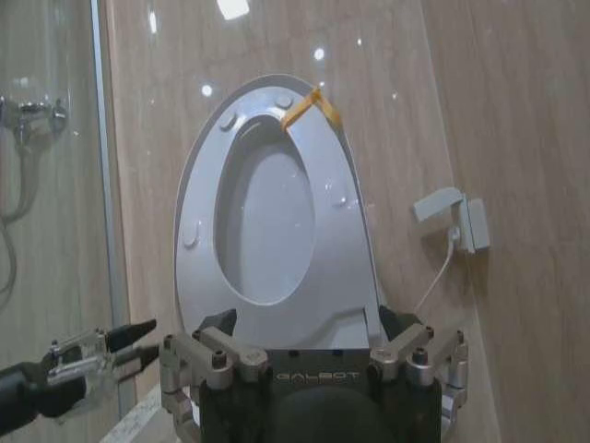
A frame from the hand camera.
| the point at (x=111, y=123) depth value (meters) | 1.012 |
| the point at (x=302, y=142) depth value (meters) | 0.587 |
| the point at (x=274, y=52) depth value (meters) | 0.949 |
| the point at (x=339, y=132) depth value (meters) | 0.577 |
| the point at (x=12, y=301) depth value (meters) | 0.953 |
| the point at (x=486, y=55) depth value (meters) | 0.586 |
